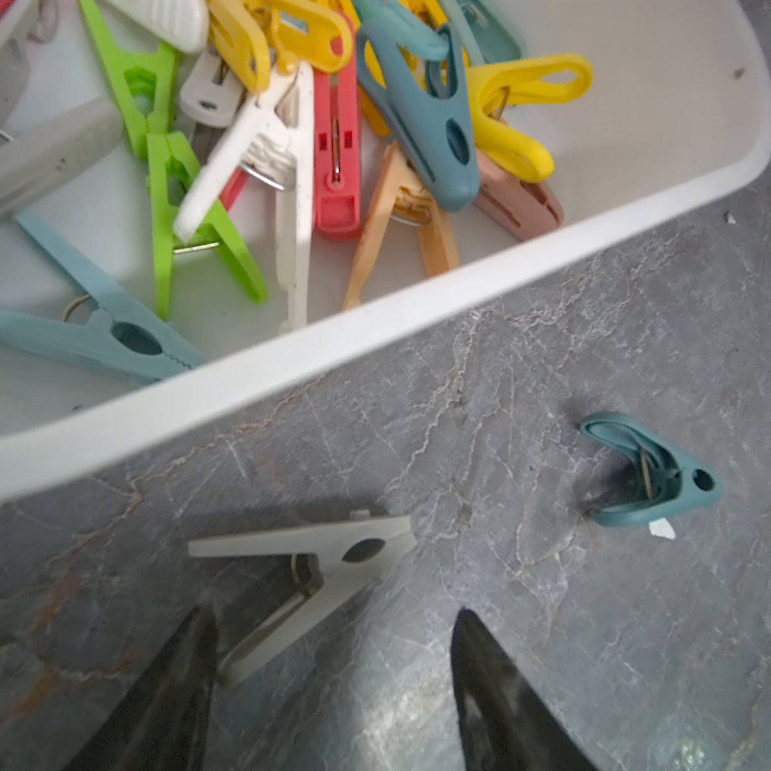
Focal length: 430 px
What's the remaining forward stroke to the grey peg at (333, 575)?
1.3 cm
